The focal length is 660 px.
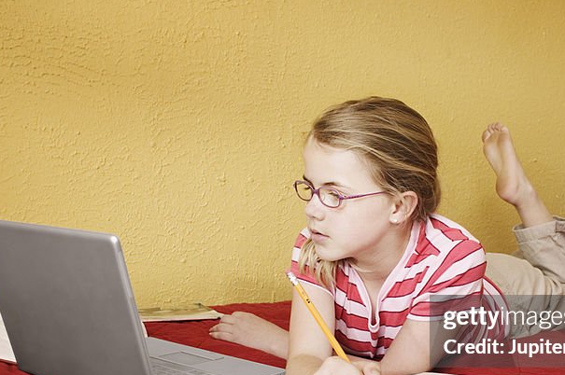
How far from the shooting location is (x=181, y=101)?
60.8 inches

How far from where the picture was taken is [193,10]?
5.11ft

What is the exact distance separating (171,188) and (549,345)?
89 centimetres

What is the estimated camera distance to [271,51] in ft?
5.44

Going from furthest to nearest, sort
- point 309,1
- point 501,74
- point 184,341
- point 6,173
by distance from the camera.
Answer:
point 501,74
point 309,1
point 6,173
point 184,341

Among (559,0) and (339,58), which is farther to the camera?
(559,0)

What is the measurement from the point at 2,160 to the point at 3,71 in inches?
7.0

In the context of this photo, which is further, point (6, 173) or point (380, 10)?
point (380, 10)

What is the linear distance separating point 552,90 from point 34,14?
156 cm

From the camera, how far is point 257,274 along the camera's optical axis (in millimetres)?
1663

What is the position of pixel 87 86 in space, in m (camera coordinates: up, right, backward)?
(0.21, -0.41, -1.45)

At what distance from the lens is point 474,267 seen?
975 mm

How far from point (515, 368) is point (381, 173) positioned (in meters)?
0.38

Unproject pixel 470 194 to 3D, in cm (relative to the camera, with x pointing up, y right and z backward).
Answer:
(-2, 58, -198)

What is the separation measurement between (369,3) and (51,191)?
0.95 m

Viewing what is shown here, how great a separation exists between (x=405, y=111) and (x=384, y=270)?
0.26m

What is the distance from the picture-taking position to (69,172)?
1.43 metres

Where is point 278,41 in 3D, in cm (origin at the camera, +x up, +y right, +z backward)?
(36, -1, -167)

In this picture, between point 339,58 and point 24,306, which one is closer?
point 24,306

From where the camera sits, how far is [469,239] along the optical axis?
102cm

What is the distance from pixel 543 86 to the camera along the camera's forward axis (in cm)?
209

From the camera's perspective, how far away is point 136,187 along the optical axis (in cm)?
150

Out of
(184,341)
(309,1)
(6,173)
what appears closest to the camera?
(184,341)
